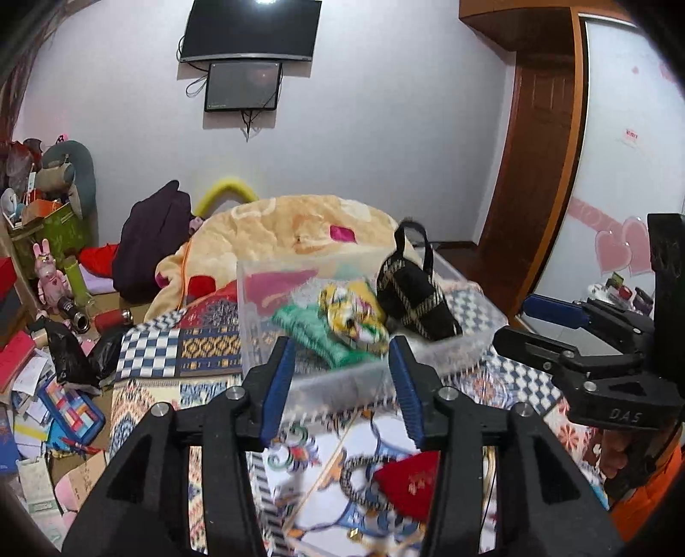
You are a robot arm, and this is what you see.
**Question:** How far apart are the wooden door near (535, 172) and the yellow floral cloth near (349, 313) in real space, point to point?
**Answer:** 2234 millimetres

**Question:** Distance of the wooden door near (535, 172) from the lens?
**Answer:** 1572 millimetres

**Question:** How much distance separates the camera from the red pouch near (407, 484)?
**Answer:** 146 millimetres

